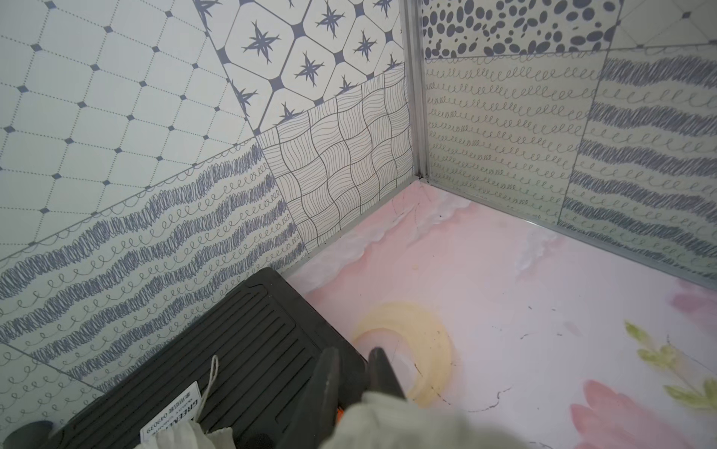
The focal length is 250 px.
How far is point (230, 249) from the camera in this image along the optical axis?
473 millimetres

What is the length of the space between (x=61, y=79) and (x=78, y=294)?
26.9cm

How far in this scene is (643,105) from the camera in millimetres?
355

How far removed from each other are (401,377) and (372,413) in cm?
32.6

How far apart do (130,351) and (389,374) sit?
0.555m

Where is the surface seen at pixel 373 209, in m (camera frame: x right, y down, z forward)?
(0.039, -0.037, 0.663)

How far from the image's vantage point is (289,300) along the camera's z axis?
15.46 inches

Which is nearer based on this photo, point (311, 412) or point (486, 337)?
point (311, 412)

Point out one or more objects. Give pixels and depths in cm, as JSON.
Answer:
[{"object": "cloth", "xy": [387, 422], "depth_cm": 6.4}]

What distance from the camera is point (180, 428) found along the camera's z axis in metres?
0.222

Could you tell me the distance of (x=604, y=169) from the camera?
0.426 metres

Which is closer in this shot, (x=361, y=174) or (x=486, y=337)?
(x=486, y=337)

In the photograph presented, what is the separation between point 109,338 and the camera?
0.402 m

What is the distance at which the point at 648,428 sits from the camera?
0.272 metres

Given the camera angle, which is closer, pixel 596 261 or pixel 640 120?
pixel 640 120

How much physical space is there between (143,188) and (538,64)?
0.640 m

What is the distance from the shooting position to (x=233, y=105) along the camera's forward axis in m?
0.390

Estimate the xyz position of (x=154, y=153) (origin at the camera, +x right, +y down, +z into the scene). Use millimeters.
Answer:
(-289, -94, 351)
